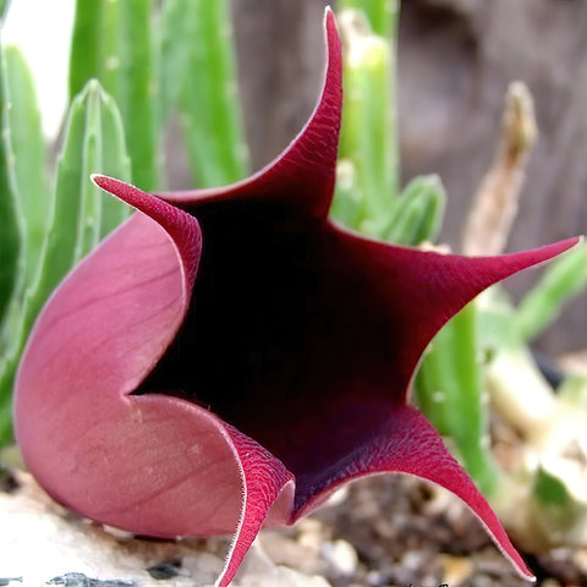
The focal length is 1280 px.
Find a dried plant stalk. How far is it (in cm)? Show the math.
Pixel: (503, 177)
Edges: (481, 254), (526, 86)
Span in pixels = √((526 − 481)² + (254 − 86)²) = 174 px
Actual span ≈ 3.9 cm
Depth = focal length × actual span / span in pixels = 1280 × 3.9 / 174 = 28.7 cm
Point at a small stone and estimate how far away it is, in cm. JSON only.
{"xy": [340, 557], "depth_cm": 24.4}
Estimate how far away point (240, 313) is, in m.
0.201
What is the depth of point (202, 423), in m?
0.173
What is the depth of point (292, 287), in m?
0.200
